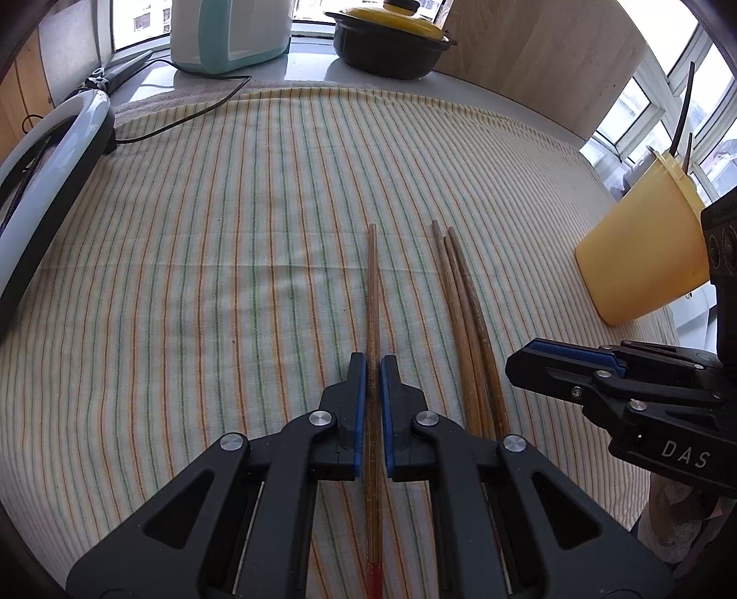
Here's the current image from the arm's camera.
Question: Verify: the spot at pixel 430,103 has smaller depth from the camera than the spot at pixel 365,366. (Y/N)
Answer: N.

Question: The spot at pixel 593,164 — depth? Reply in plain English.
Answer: Relative to the camera, the spot at pixel 593,164 sits at a depth of 45.0 centimetres.

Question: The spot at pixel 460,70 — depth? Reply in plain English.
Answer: In camera coordinates, the spot at pixel 460,70 has a depth of 37.9 centimetres.

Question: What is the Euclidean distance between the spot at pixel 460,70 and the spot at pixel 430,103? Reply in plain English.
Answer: The straight-line distance between the spot at pixel 460,70 and the spot at pixel 430,103 is 23.2 centimetres.

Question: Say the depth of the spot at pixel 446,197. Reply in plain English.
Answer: The z-distance from the camera to the spot at pixel 446,197 is 19.5 centimetres.

